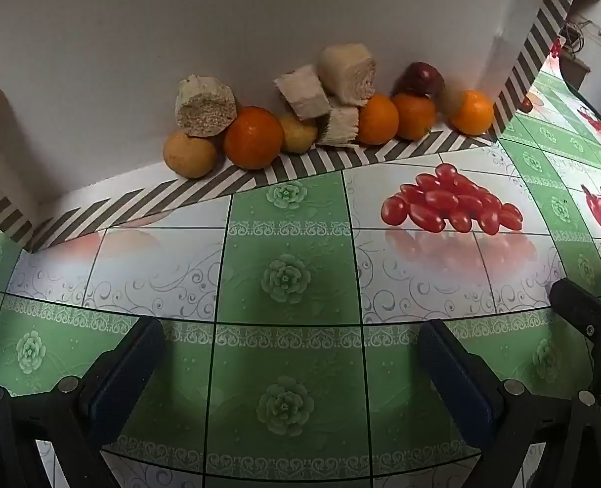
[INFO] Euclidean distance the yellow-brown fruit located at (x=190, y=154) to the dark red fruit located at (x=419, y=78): 5.2in
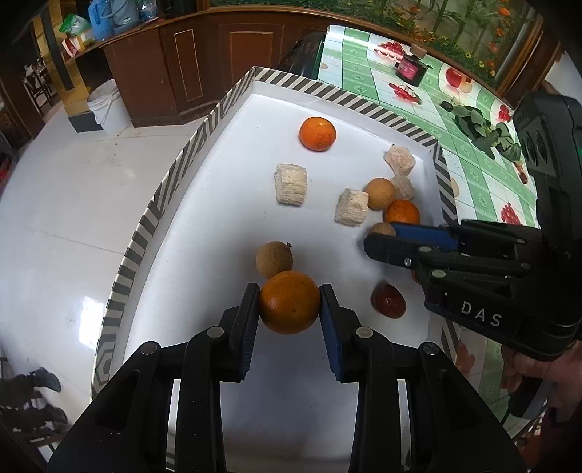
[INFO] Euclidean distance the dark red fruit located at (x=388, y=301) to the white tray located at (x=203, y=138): 7.0in
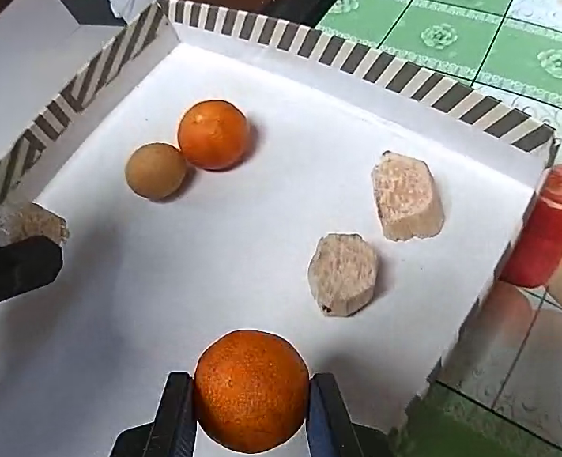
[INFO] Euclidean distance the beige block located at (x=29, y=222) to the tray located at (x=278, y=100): 5.3in
